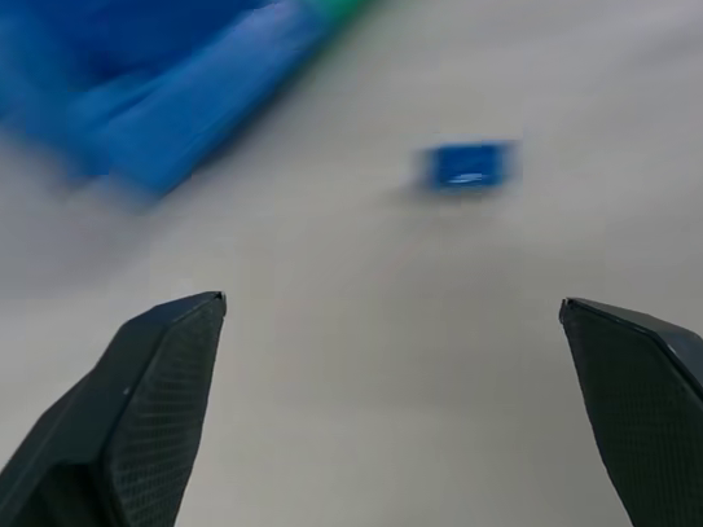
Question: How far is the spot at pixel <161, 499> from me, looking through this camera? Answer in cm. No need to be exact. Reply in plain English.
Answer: I'd estimate 7 centimeters.

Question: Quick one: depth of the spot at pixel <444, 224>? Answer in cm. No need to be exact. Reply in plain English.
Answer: Roughly 18 centimeters from the viewpoint.

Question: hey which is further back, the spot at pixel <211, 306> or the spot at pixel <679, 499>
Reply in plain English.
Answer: I think the spot at pixel <211, 306>.

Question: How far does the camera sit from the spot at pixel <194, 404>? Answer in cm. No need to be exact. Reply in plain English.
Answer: Close to 8 centimeters.

